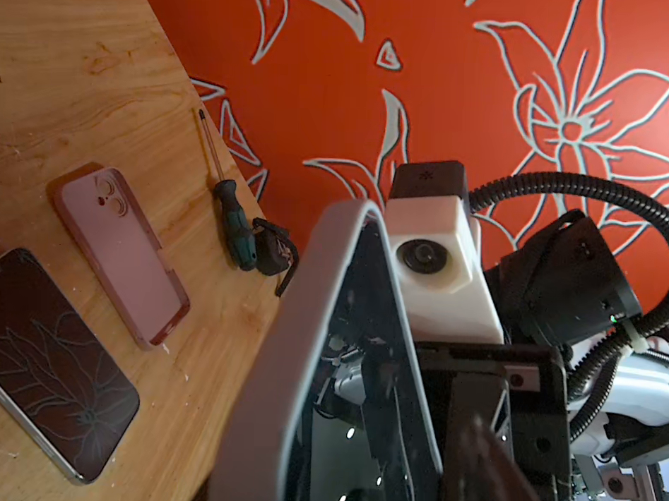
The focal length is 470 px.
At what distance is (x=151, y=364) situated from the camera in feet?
1.413

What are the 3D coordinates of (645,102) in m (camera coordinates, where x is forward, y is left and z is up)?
(0.626, -0.436, 0.194)

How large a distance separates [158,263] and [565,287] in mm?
361

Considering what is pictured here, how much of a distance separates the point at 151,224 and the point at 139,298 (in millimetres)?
80

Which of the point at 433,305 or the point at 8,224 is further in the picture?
the point at 8,224

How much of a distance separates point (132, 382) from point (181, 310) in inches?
3.38

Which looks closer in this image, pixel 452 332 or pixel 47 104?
pixel 452 332

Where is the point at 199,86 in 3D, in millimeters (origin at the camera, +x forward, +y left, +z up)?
(721, 208, 241)

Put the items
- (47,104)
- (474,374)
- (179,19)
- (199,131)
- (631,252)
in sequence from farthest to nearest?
1. (631,252)
2. (179,19)
3. (199,131)
4. (47,104)
5. (474,374)

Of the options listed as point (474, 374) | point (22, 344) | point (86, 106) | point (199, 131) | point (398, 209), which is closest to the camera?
point (398, 209)

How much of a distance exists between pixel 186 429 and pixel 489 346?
31.5 cm

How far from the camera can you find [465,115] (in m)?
0.675

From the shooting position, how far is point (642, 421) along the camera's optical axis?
1.458ft

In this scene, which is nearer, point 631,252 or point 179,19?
point 179,19

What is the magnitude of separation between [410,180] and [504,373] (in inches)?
3.36

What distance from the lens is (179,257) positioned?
50.7 cm

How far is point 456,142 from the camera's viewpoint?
0.695m

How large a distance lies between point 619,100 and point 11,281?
2.349 ft

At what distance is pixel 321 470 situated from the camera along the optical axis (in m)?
0.093

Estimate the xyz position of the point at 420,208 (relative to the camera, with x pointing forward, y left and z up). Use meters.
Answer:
(0.182, -0.034, 0.016)

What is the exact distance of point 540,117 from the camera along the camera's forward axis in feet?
2.158

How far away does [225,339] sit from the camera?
0.533 meters

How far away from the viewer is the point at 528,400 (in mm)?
216
